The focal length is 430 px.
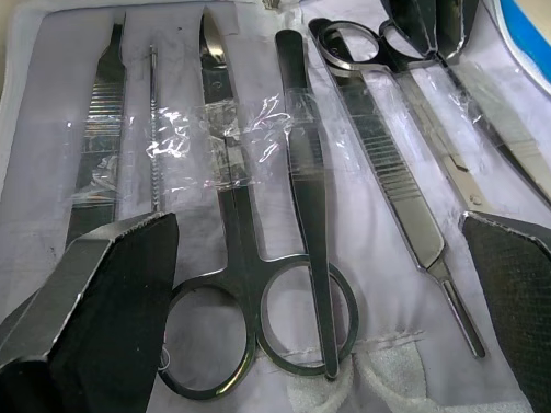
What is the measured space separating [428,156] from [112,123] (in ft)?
0.301

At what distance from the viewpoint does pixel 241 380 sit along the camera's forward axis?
8.8 cm

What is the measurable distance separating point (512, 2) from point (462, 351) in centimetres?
13.5

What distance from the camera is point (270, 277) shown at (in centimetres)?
10.1

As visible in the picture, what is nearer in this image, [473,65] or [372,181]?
[372,181]

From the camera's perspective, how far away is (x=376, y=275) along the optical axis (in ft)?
0.329

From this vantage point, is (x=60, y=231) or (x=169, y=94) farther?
(x=169, y=94)

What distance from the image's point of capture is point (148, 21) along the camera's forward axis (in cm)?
15.5

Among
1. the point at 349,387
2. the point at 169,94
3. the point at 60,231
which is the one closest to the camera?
the point at 349,387

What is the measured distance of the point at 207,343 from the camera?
0.305 feet

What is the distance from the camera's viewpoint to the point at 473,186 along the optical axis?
0.114 meters

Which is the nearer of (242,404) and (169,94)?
(242,404)

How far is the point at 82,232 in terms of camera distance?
4.18 inches

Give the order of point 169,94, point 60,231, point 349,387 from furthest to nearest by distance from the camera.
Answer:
1. point 169,94
2. point 60,231
3. point 349,387

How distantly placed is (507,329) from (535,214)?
3.8 centimetres

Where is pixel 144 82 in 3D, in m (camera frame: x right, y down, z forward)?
(-0.042, -0.040, 0.136)

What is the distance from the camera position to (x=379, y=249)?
4.11 inches

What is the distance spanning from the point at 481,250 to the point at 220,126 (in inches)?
2.98

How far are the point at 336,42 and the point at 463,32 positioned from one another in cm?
4.1

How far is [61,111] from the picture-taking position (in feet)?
0.422

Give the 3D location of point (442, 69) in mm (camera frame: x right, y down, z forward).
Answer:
(54, -44, 139)

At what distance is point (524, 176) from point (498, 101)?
0.028 metres

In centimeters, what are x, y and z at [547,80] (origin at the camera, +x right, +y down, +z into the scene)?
(8.5, -4.0, 13.4)
